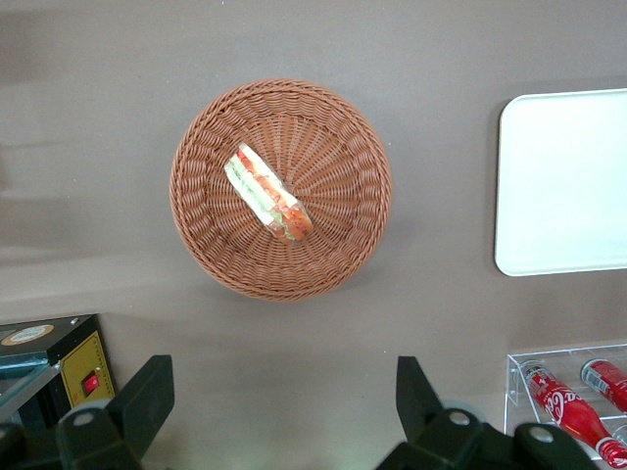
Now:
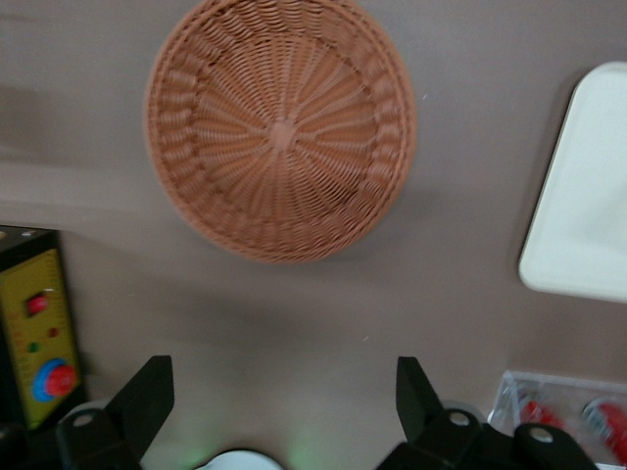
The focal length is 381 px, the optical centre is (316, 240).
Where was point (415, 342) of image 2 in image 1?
[427, 345]
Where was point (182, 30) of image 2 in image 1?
[194, 129]
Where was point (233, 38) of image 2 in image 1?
[231, 127]
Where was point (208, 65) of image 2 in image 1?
[213, 151]
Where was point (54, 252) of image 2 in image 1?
[96, 334]
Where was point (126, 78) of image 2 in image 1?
[145, 173]
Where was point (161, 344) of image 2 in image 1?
[200, 398]
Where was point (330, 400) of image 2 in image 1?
[365, 417]
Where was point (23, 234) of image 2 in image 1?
[71, 322]
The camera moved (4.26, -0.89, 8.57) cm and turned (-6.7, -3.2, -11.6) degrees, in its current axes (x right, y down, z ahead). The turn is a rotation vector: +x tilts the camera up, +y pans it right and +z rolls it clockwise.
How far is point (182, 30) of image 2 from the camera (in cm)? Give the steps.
In image 1: (194, 129)
Lens distortion: small
Without the rotation = (194, 129) rotated by (6.7, 3.2, 11.6) degrees = (242, 60)
Disparity in x = 242 - 182 = 60 px
Pixels from centre = 242 - 316 = -74 px
Depth = (focal length * move right - pixels from centre * move ahead) / disparity = (381 * 4.26 - (-74) * 8.57) / 60 = (1623.06 - (-634.18)) / 60 = 2257.24 / 60 = 37.6 cm
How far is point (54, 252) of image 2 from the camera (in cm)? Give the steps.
In image 1: (96, 334)
Lens distortion: small
Without the rotation = (96, 334) rotated by (6.7, 3.2, 11.6) degrees = (117, 244)
Disparity in x = 117 - 54 = 63 px
Pixels from centre = 117 - 316 = -199 px
Depth = (focal length * move right - pixels from centre * move ahead) / disparity = (381 * 4.26 - (-199) * 8.57) / 63 = (1623.06 - (-1705.43)) / 63 = 3328.49 / 63 = 52.8 cm
